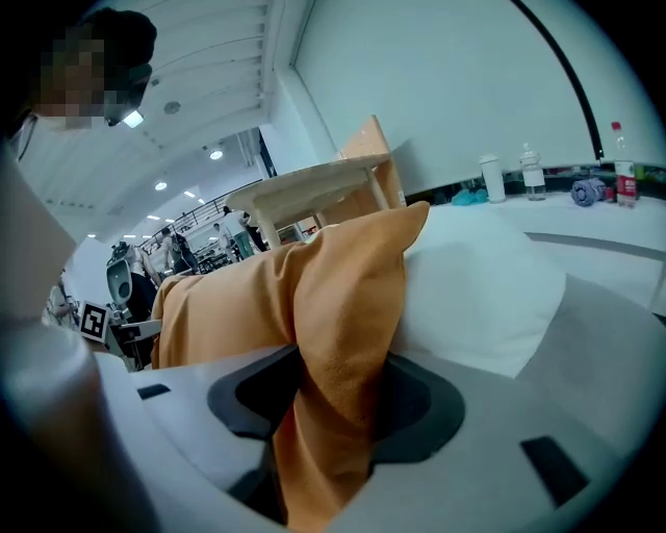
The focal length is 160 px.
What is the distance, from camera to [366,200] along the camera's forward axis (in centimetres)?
100.7

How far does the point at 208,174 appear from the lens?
4846 mm

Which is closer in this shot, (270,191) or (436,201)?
(270,191)

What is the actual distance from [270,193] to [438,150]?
2.877 feet

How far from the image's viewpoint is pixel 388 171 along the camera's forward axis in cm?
75.2

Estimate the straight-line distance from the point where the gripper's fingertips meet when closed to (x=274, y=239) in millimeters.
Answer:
582

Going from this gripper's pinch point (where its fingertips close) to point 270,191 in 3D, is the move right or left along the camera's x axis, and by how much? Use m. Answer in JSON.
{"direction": "left", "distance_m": 0.250}

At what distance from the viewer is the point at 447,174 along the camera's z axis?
0.670 meters

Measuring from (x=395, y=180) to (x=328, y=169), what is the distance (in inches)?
15.47

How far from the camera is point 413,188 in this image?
91.3 centimetres

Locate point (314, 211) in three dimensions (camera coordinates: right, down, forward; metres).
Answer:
(-0.235, -0.602, 1.687)

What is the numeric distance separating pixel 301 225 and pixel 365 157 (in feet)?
7.123

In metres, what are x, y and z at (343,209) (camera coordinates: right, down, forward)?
(0.070, -0.496, 1.339)

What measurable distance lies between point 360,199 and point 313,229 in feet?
2.718

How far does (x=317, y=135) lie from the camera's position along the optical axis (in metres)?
1.342

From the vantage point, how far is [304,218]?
5.785 feet

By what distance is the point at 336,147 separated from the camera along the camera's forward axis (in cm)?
138.8

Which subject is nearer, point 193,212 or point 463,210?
point 463,210

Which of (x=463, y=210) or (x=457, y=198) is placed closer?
(x=463, y=210)

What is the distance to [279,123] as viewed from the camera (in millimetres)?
1790

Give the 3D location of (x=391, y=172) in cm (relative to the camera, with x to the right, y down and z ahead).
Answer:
(29.8, -50.1, 74.3)

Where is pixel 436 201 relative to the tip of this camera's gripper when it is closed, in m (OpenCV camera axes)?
(0.635, -0.457, 0.741)

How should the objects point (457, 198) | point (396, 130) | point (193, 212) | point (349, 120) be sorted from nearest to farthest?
point (457, 198) < point (396, 130) < point (349, 120) < point (193, 212)

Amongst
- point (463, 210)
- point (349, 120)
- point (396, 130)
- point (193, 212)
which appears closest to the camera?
point (463, 210)

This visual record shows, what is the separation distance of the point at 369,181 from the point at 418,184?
0.365m

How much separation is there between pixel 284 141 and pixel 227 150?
563.5cm
